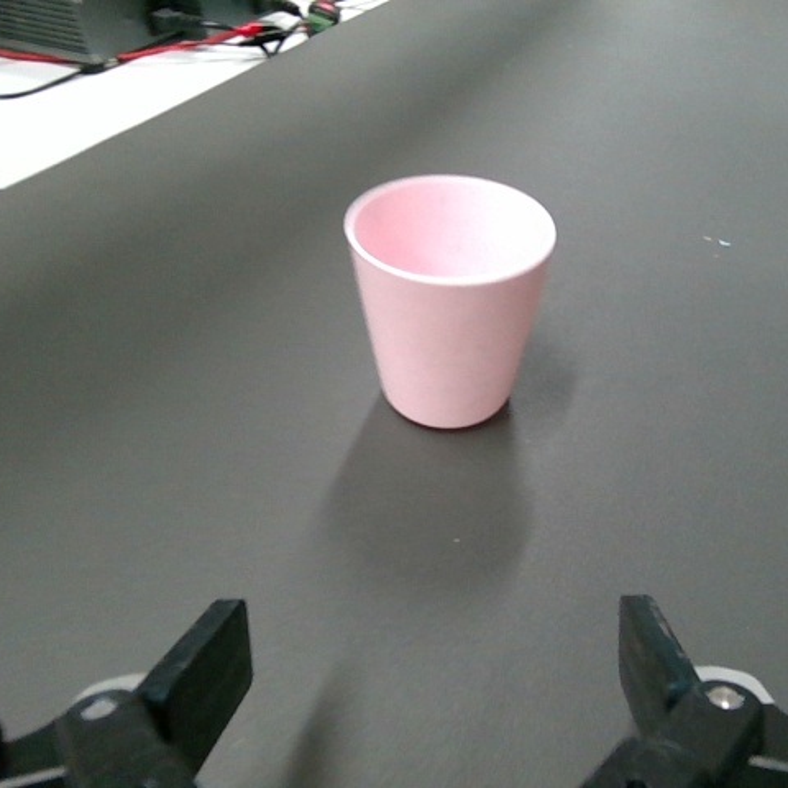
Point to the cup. column 448, row 296
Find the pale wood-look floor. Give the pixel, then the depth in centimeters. The camera can't see the pale wood-look floor from here.
